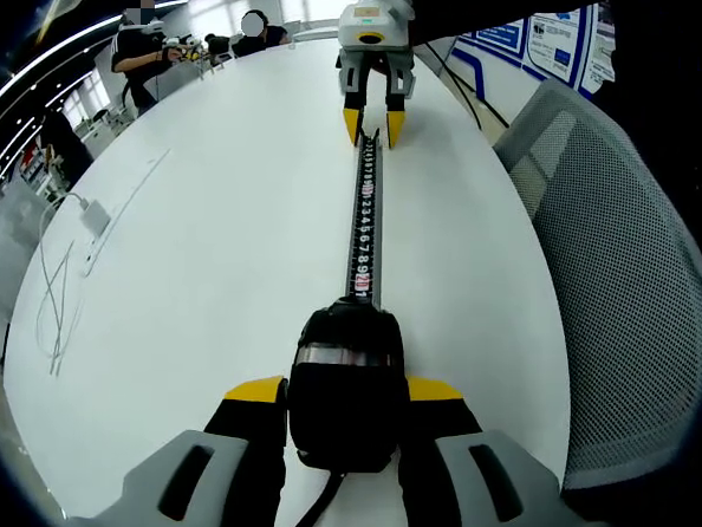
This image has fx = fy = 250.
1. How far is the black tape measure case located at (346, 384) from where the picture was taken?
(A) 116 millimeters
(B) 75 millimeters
B
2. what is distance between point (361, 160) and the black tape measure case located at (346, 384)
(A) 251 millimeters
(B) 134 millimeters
A
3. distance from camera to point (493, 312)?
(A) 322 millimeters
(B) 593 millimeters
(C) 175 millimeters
C
